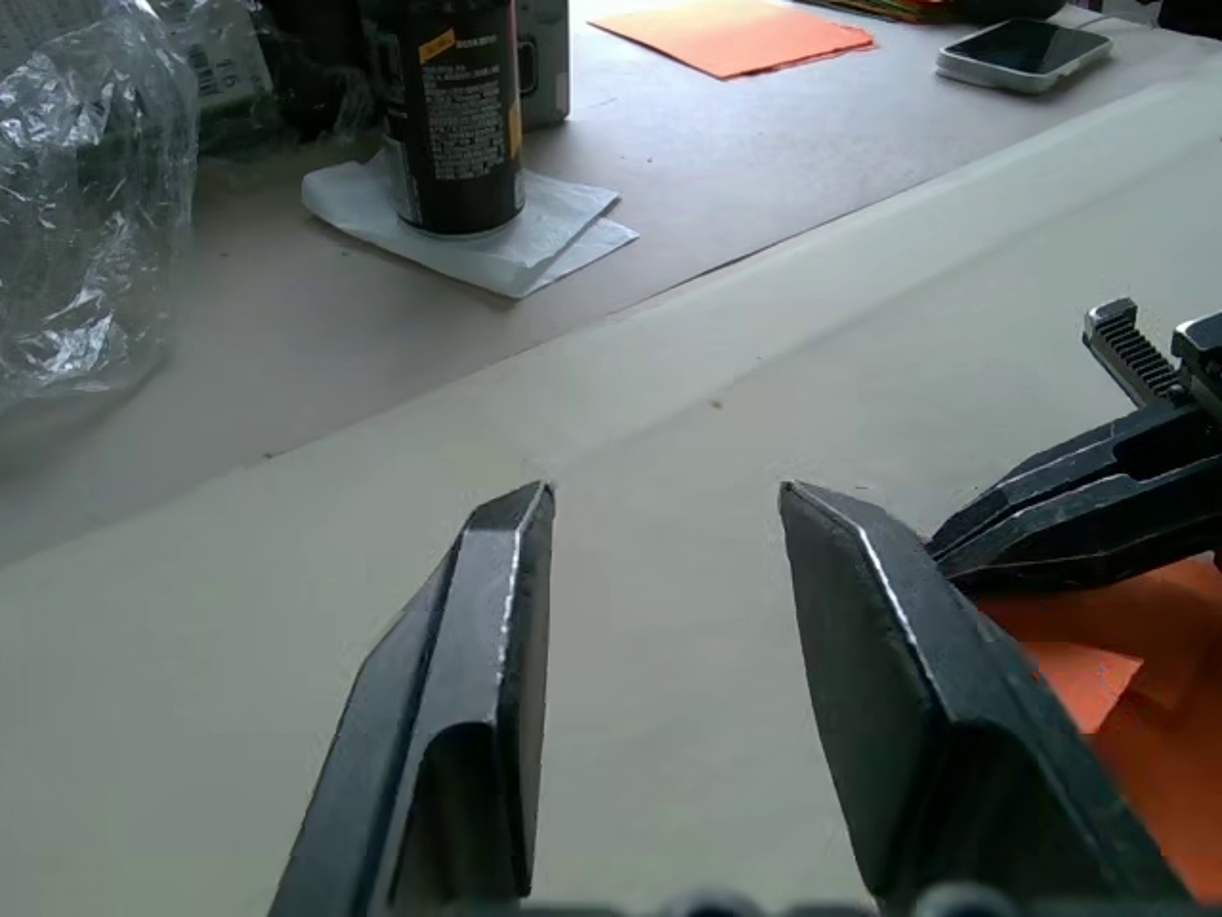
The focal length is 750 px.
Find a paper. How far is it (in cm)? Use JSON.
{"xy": [728, 39], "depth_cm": 51.9}
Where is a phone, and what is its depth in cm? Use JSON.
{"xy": [1020, 56], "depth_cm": 47.5}
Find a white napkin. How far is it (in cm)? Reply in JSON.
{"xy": [558, 234], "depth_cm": 32.1}
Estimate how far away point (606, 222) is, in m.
0.333
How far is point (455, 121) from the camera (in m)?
0.287
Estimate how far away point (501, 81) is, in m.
0.287
